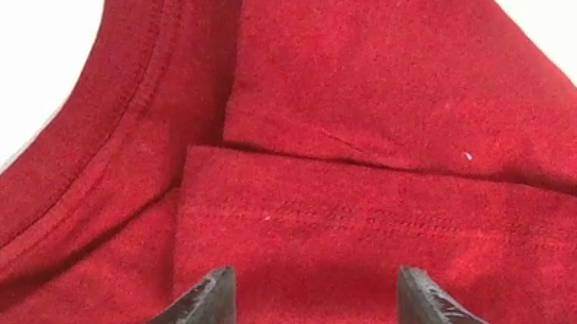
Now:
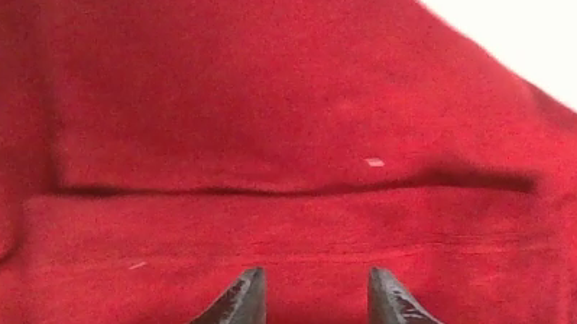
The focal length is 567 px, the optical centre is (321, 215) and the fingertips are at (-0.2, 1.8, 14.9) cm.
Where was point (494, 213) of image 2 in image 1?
[561, 212]
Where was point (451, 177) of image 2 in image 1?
[528, 177]
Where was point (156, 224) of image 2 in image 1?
[289, 183]
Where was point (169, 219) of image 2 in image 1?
[301, 180]
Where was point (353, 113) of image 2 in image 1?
[455, 112]
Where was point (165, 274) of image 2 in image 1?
[289, 227]
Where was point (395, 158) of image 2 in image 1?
[485, 154]
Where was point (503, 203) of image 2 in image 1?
[569, 205]
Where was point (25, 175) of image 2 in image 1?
[192, 128]
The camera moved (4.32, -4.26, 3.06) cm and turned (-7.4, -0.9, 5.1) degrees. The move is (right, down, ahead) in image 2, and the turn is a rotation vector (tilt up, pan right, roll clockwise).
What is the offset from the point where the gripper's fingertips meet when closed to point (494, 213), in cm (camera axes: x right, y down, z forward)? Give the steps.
Same point in image 1: (561, 212)
Lens distortion: small
Corrected for the turn = (561, 212) rotated by (7.4, 0.9, -5.1) degrees = (570, 116)
Disparity in y = 116 - 213 = -97 px
Pixels from centre = 116 - 215 = -99 px
Depth = (focal length · move down - pixels from centre · move ahead) / disparity = (567 · (-4.26) - (-99) · 3.06) / (-97) = (-2415.42 - (-302.94)) / (-97) = -2112.48 / (-97) = 21.8 cm
Right of the camera = (x - centre x) · depth / focal length = (494 - 321) · 21.8 / 567 = 6.7 cm
Down from the camera = (y - centre y) · depth / focal length = (213 - 215) · 21.8 / 567 = -0.1 cm
From the fingertips = (right, down, depth) - fingertips = (6.7, -0.1, 21.8) - (-0.2, 1.8, 14.9) = (6.9, -1.9, 6.9) cm
Between the fingers? no
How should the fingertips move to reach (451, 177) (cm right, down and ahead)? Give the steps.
Same point in image 1: (528, 177)
Lens distortion: small
Corrected for the turn = (528, 177) rotated by (7.4, 0.9, -5.1) degrees = (535, 83)
Disparity in y = 83 - 177 = -94 px
Pixels from centre = 83 - 215 = -132 px
Depth = (focal length · move down - pixels from centre · move ahead) / disparity = (567 · (-4.26) - (-132) · 3.06) / (-94) = (-2415.42 - (-403.92)) / (-94) = -2011.5 / (-94) = 21.4 cm
Right of the camera = (x - centre x) · depth / focal length = (451 - 321) · 21.4 / 567 = 4.9 cm
Down from the camera = (y - centre y) · depth / focal length = (177 - 215) · 21.4 / 567 = -1.4 cm
From the fingertips = (right, down, depth) - fingertips = (4.9, -1.4, 21.4) - (-0.2, 1.8, 14.9) = (5.1, -3.2, 6.5) cm
Between the fingers? no
